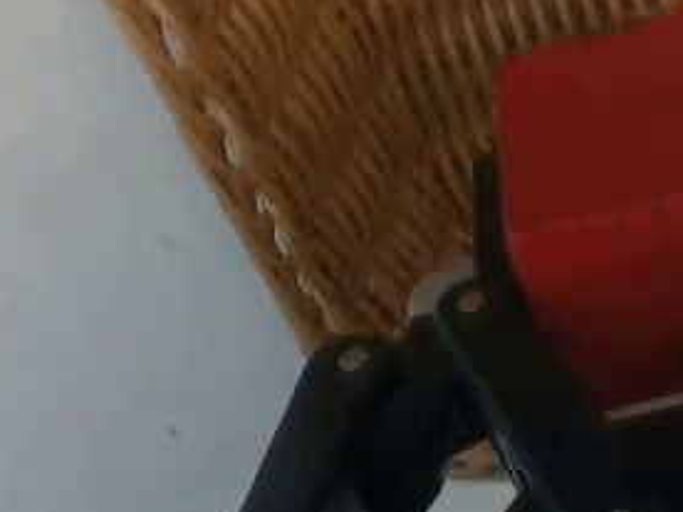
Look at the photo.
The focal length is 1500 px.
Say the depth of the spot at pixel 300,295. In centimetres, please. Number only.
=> 33.5
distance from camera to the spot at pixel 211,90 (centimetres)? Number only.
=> 30.5
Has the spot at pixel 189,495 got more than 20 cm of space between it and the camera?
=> yep
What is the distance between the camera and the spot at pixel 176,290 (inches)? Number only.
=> 16.4
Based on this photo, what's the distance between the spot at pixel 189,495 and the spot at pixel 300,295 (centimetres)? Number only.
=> 15.0
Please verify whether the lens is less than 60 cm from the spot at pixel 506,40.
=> yep
